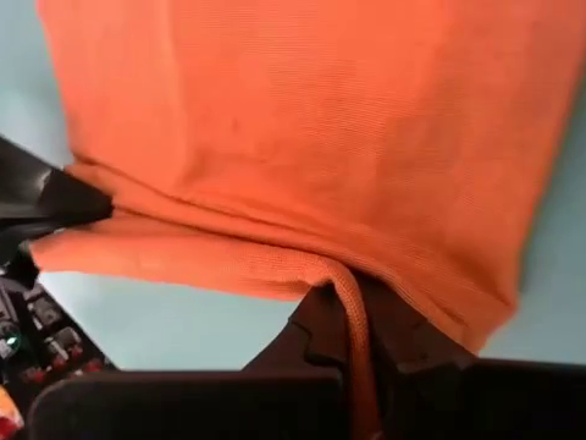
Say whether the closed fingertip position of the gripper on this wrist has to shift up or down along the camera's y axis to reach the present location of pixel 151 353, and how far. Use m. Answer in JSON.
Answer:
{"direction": "down", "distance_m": 0.076}

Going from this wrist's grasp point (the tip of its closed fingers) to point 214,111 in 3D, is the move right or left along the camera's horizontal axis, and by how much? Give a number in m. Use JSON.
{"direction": "left", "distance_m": 0.043}

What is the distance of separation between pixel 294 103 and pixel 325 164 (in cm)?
2.2

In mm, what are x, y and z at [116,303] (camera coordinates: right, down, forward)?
(-127, 60, 287)

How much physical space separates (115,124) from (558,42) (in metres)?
0.183

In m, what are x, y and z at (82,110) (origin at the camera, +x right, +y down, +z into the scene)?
(-0.110, -0.057, 0.210)

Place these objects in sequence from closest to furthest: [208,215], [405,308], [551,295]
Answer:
[405,308], [551,295], [208,215]

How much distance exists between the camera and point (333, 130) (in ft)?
0.415

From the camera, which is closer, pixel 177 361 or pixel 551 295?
pixel 551 295

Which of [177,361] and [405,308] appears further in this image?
[177,361]

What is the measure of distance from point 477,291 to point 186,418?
4.13 inches

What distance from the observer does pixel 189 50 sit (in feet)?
0.490

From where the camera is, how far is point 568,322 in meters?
0.112

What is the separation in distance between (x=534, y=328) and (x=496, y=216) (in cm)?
3.9

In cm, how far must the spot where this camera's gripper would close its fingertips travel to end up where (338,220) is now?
3.5

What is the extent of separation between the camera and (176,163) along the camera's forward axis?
0.574 ft

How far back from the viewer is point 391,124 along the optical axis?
11.4cm

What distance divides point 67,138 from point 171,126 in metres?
0.100

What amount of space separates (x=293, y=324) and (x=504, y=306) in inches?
3.02

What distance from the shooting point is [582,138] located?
9.3 cm

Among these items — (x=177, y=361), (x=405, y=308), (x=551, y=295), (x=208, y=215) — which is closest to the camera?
(x=405, y=308)

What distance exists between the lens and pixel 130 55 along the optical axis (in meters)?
0.172

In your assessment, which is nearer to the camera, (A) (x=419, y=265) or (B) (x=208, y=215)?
(A) (x=419, y=265)

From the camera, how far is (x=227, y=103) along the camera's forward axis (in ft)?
0.487

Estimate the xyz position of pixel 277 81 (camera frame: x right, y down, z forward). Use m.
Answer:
(-0.005, -0.046, 0.131)

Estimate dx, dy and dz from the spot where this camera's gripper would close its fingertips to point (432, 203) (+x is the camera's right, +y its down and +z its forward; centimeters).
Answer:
(2.9, -2.4, 1.0)

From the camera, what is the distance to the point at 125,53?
173 mm
